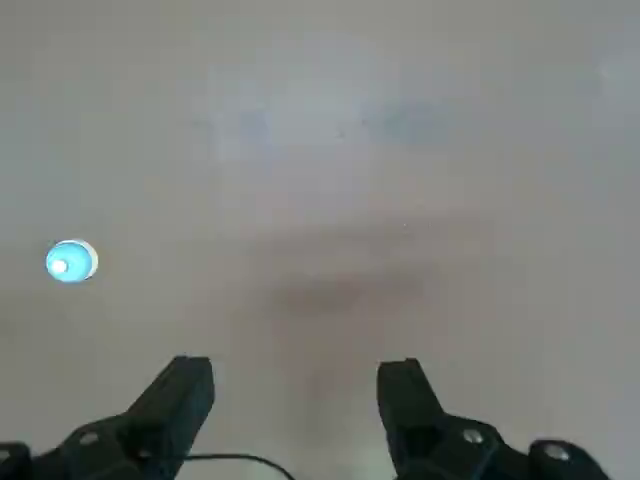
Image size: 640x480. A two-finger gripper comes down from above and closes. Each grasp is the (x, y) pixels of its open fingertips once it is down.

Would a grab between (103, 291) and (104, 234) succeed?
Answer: No

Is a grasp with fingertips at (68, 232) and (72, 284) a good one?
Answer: Yes

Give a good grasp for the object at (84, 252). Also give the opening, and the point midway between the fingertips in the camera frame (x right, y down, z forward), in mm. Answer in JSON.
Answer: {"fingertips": [[61, 234], [87, 284]], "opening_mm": 81, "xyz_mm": [-367, 24, 567]}

